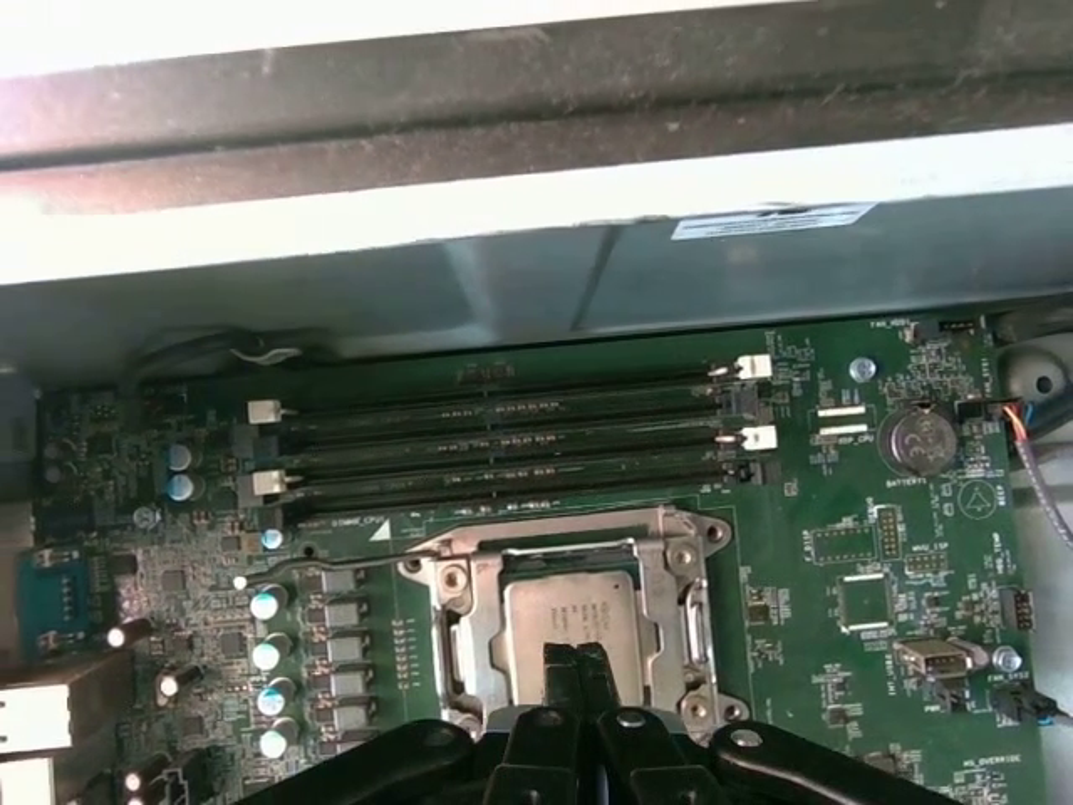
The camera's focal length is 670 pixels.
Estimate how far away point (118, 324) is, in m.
0.146
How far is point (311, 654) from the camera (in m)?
0.203
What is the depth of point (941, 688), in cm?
20.0
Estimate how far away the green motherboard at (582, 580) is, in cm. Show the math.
Actual size: about 30.4 cm
Opposite edges: (23, 611), (1017, 557)
Size in the image = sqrt((1017 - 23)^2 + (611 - 557)^2) = 995 px
Depth = focal length * actual size / size in the image = 670 * 30.4 / 995 = 20.5 cm
